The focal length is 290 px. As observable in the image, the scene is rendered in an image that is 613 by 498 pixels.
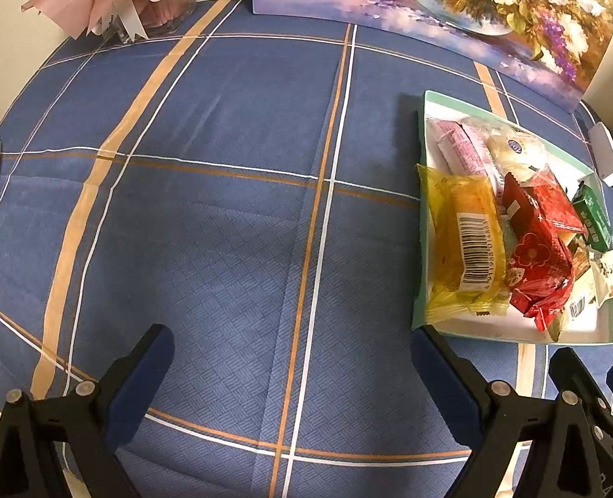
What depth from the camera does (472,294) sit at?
0.16 meters

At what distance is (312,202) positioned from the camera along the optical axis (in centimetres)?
23.0

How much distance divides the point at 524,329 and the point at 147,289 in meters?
0.33

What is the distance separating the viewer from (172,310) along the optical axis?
0.20m

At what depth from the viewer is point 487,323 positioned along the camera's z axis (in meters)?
0.20

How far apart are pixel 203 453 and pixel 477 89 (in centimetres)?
49.5

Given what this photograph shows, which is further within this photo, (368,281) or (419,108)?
(419,108)

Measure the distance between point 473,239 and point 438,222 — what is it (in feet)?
0.09

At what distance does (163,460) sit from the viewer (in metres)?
0.16

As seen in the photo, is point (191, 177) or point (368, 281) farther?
point (191, 177)

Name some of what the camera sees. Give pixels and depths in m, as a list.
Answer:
- blue plaid cloth (198, 205): 0.225 m
- yellow pack (466, 238): 0.158 m
- tray (426, 225): 0.192 m

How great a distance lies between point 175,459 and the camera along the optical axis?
160 millimetres

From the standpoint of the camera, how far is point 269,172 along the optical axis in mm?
238

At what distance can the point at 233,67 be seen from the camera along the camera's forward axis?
0.28 m

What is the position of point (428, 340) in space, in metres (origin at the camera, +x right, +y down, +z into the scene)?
(0.045, 0.034, 0.096)

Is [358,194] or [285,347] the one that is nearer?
[285,347]

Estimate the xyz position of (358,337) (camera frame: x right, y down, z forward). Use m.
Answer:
(0.037, 0.063, 0.199)

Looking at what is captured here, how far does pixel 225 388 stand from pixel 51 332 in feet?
0.58
